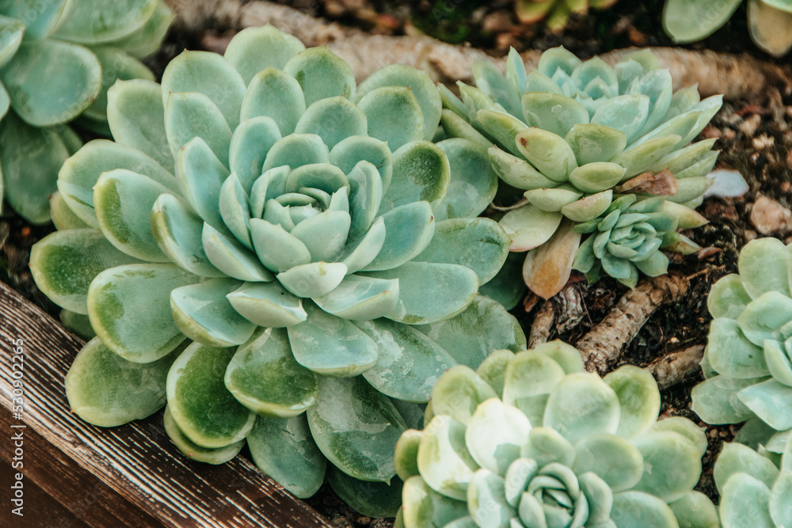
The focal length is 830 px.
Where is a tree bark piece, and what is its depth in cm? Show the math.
Pixel: (628, 320)
Opposite edges: (584, 362), (679, 275)
Apparent size = √((679 - 584)² + (362 - 275)²) = 129 px
True size ≈ 4.1 cm
Depth = focal length · true size / apparent size = 830 · 4.1 / 129 = 26.4 cm
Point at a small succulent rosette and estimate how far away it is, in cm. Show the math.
Pixel: (276, 260)
Opposite edges: (62, 204), (521, 331)
Apparent size = √((521 - 62)² + (331 - 204)²) = 476 px
True size ≈ 12.9 cm
Depth = focal length · true size / apparent size = 830 · 12.9 / 476 = 22.5 cm
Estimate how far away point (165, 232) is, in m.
0.201
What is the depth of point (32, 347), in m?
0.228
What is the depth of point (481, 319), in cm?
24.5
